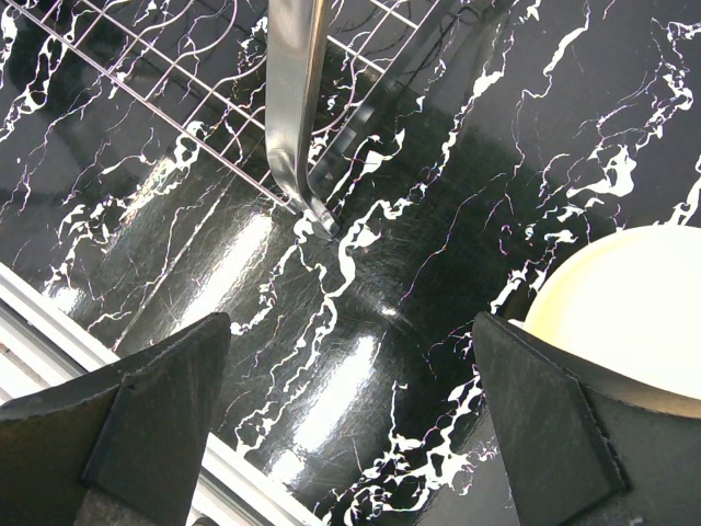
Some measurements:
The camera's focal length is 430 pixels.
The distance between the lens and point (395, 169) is 35 cm.
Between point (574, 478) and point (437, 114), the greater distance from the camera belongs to point (437, 114).
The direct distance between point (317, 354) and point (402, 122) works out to 20 cm.
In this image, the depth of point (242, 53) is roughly 37 cm.
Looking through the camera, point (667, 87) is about 33 cm away.
